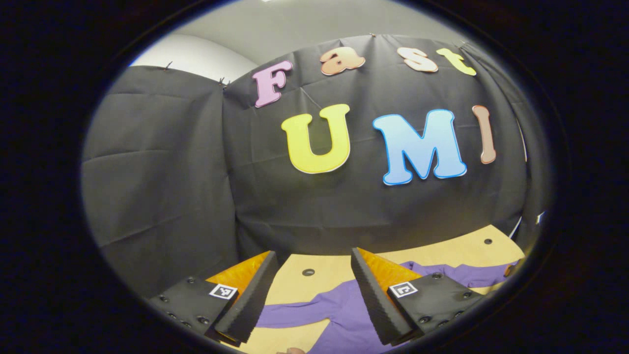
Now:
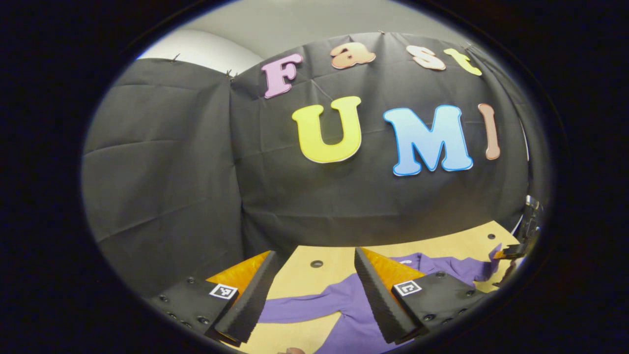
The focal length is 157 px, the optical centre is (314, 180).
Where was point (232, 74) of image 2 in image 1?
[225, 82]
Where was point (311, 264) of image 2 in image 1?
[303, 273]
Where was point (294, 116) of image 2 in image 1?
[283, 125]
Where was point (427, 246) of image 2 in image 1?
[420, 254]
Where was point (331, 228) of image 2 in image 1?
[323, 237]
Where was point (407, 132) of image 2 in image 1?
[397, 139]
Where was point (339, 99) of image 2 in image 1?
[327, 107]
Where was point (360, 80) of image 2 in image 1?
[349, 87]
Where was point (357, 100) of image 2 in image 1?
[346, 108]
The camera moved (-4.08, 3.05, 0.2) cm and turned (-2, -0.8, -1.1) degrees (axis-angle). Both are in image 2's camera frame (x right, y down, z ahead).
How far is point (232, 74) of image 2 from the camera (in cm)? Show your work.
In image 1: (225, 82)
Lens distortion: too large to triangulate
Depth ≈ 104.7 cm
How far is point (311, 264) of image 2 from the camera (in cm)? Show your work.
In image 1: (303, 273)
Lens distortion: too large to triangulate
Depth ≈ 64.6 cm
